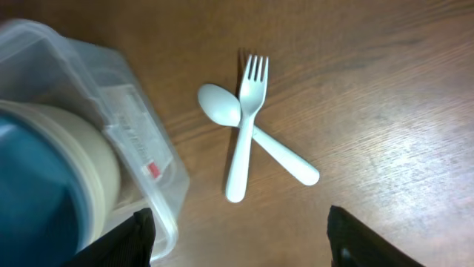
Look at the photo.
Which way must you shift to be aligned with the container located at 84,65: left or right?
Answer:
left
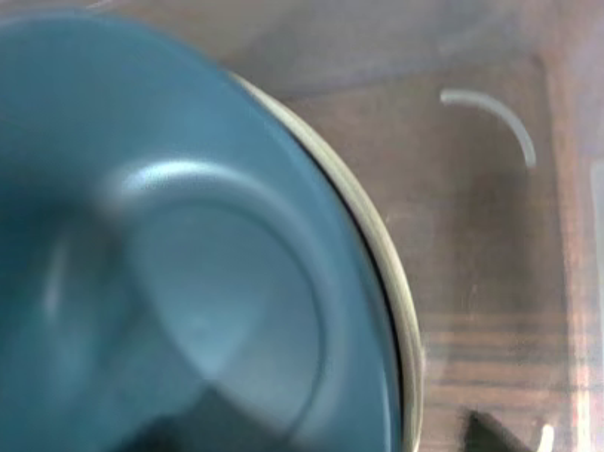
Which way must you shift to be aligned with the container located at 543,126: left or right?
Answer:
right
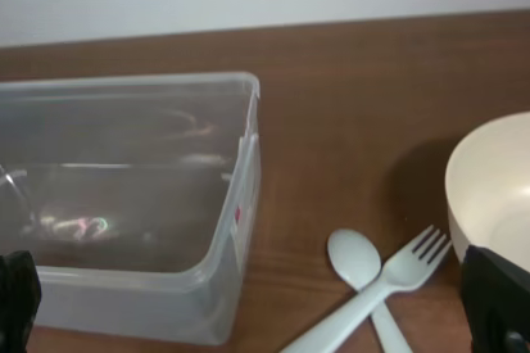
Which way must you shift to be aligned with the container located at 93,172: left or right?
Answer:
left
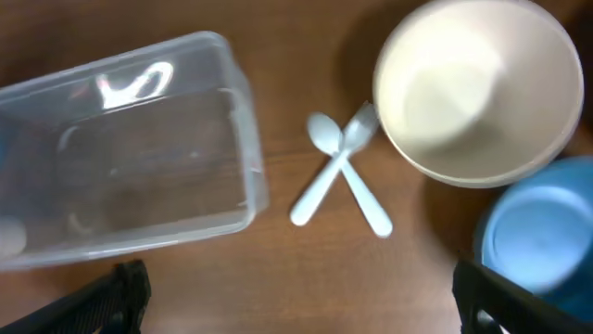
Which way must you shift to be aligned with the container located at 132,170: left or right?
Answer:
left
